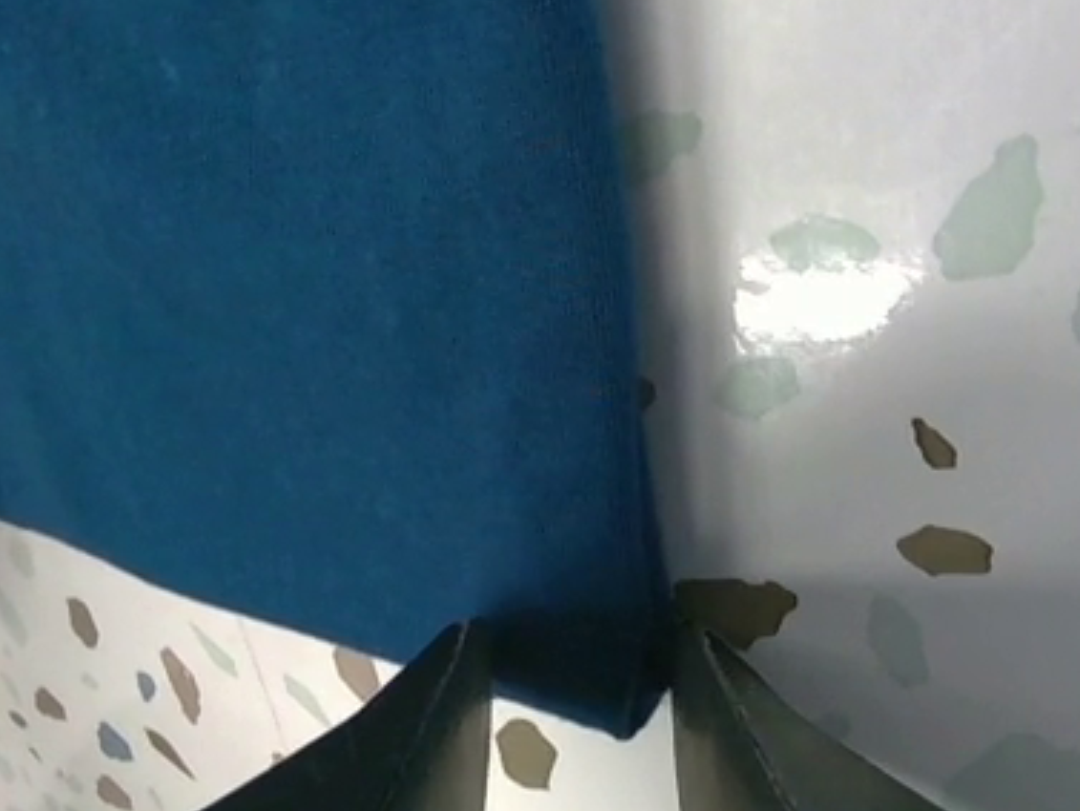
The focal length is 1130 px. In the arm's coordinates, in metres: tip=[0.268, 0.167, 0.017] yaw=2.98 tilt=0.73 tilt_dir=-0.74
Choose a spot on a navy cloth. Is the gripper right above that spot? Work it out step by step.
Navy cloth: at (181, 138)
Where the gripper would land: (592, 642)
Offset right in the image ≈ -0.069 m
Offset up in the image ≈ 0.058 m
Image right, in the arm's axes = (cos(yaw), sin(yaw)) = (cos(2.98), sin(2.98)) = (-0.987, 0.161)
Image up, in the arm's axes = (-sin(yaw), cos(yaw)) = (-0.161, -0.987)
Move = offset right · image right + offset up · image up = -0.069 · (-0.987, 0.161) + 0.058 · (-0.161, -0.987) = (0.059, -0.068) m
New position = tip + move = (0.268, 0.167) + (0.059, -0.068) = (0.327, 0.099) m
Length of the move = √(0.059² + (-0.068)²) = 0.090 m
Lined up (within 0.02 m)? 0.090 ≥ 0.02, so no
